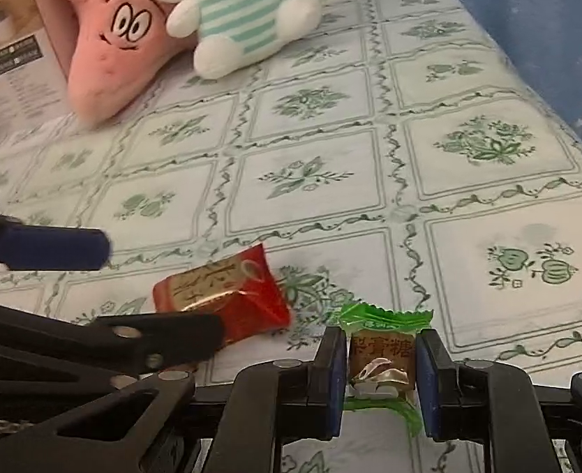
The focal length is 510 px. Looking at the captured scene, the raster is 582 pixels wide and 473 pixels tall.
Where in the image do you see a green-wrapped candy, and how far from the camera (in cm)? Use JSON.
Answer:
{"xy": [382, 354], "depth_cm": 13.5}

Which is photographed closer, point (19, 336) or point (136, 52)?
point (19, 336)

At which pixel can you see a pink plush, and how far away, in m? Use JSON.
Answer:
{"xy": [116, 33], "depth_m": 0.436}

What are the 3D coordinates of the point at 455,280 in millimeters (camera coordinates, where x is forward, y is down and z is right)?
(215, 19, 70)

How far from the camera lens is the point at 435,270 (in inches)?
8.77

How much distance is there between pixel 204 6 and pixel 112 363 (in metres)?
0.340

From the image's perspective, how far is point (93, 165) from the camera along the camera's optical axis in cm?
38.3

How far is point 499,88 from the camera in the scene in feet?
0.994

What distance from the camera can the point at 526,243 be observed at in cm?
21.6

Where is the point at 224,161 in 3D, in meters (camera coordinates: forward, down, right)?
(0.332, -0.047, -0.043)

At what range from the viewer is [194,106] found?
0.410 metres

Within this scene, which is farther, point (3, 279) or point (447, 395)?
point (3, 279)

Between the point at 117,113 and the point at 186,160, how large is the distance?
0.145 meters

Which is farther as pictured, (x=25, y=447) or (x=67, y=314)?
(x=67, y=314)

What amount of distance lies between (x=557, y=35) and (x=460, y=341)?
57.5cm

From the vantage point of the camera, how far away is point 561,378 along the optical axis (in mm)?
166

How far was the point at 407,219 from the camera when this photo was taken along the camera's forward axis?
9.80 inches

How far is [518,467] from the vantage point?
0.060m

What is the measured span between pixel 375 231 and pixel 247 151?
120mm
